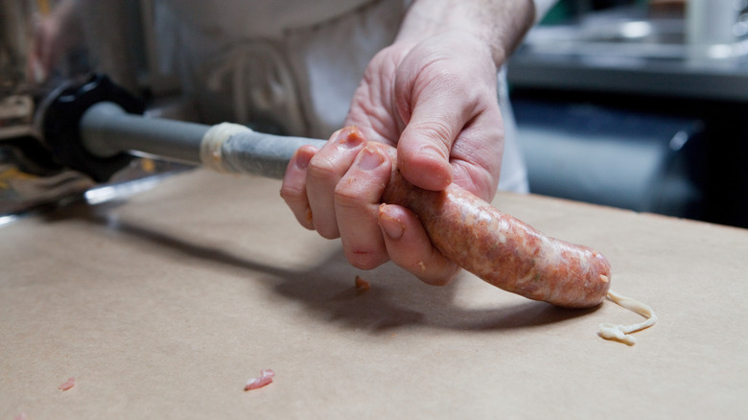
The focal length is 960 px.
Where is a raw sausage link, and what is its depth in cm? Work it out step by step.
Position in the image: (503, 245)
Opposite edges: (350, 131), (603, 296)
Size in the image = √((603 − 350)² + (296 − 131)²) = 302 px
Physical size ≈ 16.4 cm
Depth = focal length × physical size / size in the image = 960 × 16.4 / 302 = 52.1 cm
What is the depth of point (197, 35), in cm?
77.5
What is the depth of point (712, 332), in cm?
51.3
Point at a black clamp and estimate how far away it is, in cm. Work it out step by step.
Position in the image: (70, 123)
Opposite edges: (78, 170), (91, 75)
Size in the image = √((91 − 78)² + (170 − 75)²) = 96 px
Physical size ≈ 7.2 cm
Depth = focal length × physical size / size in the image = 960 × 7.2 / 96 = 72.0 cm
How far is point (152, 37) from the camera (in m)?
0.783
